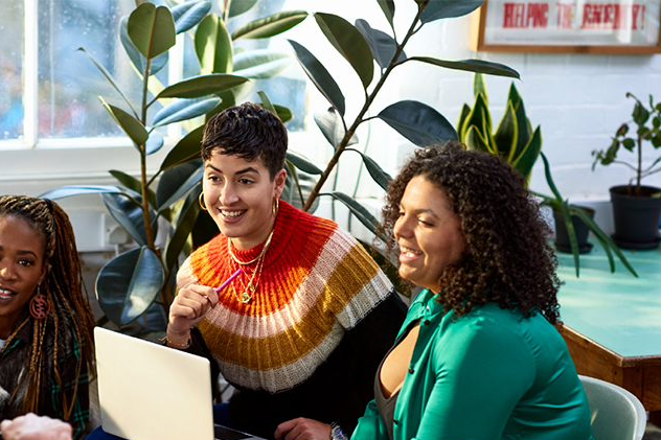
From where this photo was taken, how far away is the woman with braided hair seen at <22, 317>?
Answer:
2.13 meters
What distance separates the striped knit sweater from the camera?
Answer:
2.11 meters
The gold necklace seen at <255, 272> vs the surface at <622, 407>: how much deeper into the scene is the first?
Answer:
0.31 meters
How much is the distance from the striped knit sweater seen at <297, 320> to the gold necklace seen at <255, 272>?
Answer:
0.12 meters
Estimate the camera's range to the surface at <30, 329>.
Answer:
2.12 meters
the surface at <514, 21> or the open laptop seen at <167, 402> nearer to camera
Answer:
the open laptop seen at <167, 402>
